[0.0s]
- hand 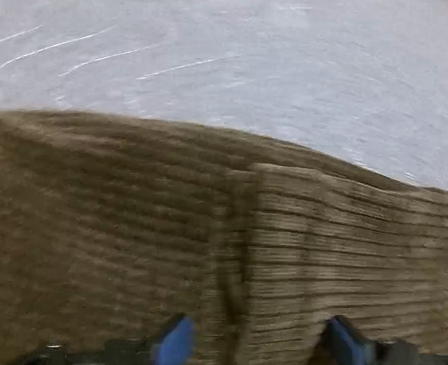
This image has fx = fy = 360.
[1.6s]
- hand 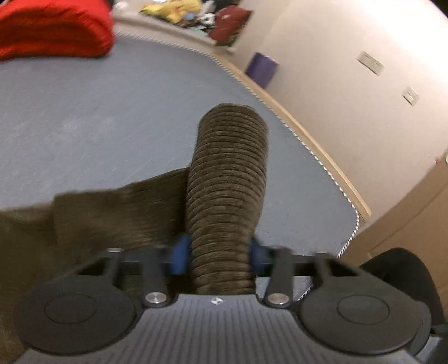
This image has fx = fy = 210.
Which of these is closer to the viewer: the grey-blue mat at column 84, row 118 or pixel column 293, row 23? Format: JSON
{"answer": "grey-blue mat at column 84, row 118"}

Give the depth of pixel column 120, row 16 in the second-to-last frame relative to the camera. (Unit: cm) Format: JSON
{"answer_cm": 26.8}

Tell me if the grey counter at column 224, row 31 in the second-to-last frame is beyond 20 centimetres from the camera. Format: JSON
{"answer": true}

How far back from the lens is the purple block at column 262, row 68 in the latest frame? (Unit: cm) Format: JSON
{"answer_cm": 123.0}

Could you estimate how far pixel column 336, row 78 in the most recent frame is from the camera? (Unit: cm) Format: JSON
{"answer_cm": 102.0}

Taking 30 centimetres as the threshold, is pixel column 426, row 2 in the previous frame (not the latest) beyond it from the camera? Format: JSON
{"answer": true}

